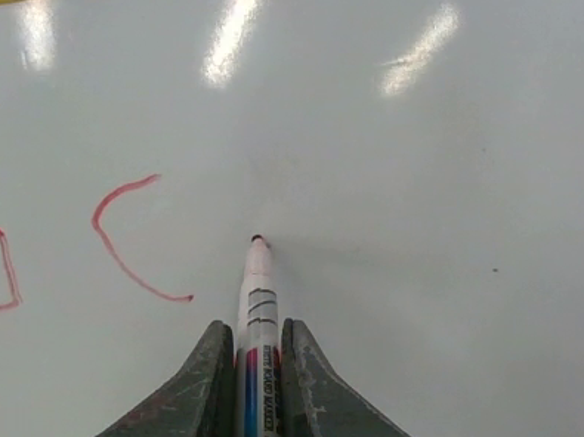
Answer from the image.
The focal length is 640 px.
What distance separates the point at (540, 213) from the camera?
197 mm

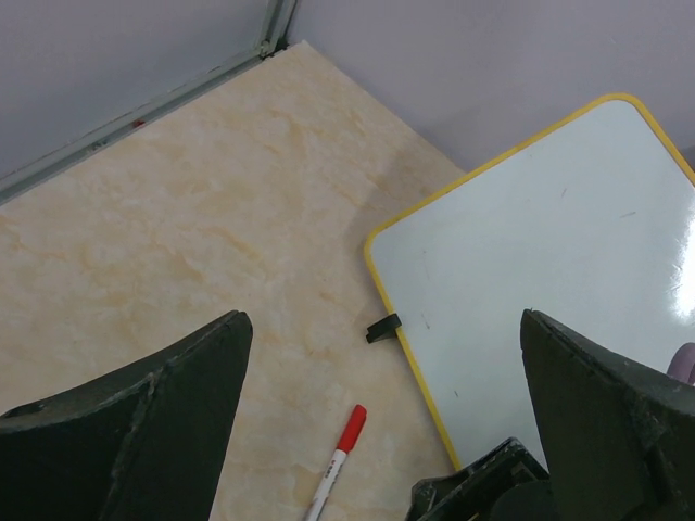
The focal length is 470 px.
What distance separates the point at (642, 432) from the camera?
75 mm

